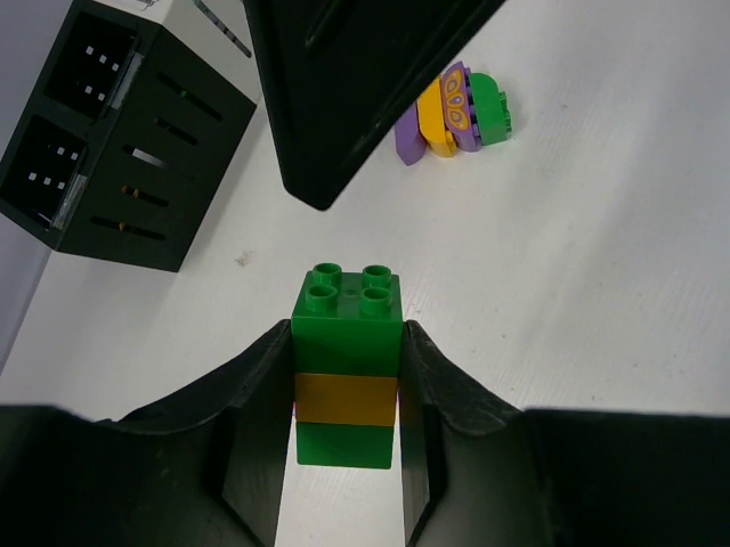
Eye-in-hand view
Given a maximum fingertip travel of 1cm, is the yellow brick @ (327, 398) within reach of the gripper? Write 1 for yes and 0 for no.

0

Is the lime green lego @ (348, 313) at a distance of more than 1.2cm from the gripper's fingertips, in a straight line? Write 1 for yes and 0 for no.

1

